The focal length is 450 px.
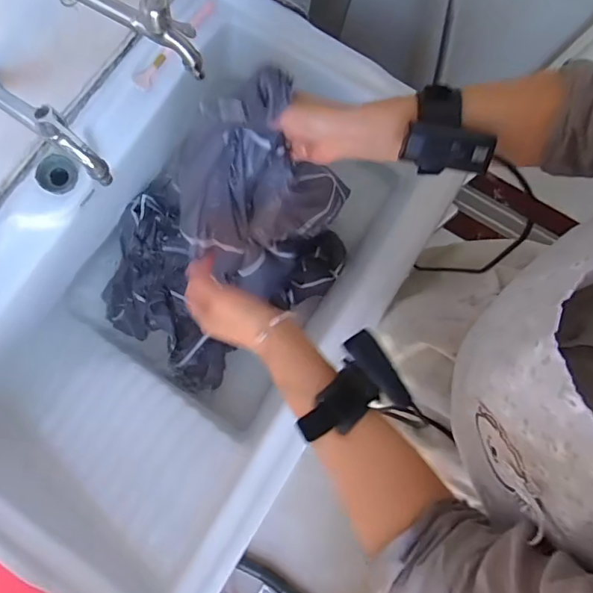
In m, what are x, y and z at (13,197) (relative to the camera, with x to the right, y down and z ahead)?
(-0.380, -0.134, 0.547)

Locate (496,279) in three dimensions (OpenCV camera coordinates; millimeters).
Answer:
(204, -22, 514)

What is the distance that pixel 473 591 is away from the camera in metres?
0.292

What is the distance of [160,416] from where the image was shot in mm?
654

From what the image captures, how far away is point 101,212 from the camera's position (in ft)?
2.378

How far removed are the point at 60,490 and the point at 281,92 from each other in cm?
57.1

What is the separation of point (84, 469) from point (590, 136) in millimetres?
686

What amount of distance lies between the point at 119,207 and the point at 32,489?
1.457 ft

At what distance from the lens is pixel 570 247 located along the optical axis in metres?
0.353

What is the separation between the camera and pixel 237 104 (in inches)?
14.67

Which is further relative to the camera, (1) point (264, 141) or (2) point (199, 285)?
(1) point (264, 141)

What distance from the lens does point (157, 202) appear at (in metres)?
0.709

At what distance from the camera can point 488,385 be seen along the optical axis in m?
0.304

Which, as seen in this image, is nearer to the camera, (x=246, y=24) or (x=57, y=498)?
(x=57, y=498)

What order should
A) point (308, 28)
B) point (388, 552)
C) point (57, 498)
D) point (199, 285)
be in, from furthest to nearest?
point (308, 28), point (57, 498), point (199, 285), point (388, 552)

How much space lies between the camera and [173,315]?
697 millimetres

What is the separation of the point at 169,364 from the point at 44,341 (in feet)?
0.654

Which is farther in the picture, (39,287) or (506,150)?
(39,287)

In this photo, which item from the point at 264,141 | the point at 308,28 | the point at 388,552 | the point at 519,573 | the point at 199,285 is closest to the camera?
the point at 519,573

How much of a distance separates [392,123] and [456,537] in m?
0.324

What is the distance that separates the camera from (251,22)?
0.662 meters

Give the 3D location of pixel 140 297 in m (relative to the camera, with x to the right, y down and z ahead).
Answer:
(-0.251, -0.001, 0.690)

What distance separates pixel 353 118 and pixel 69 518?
0.587 m
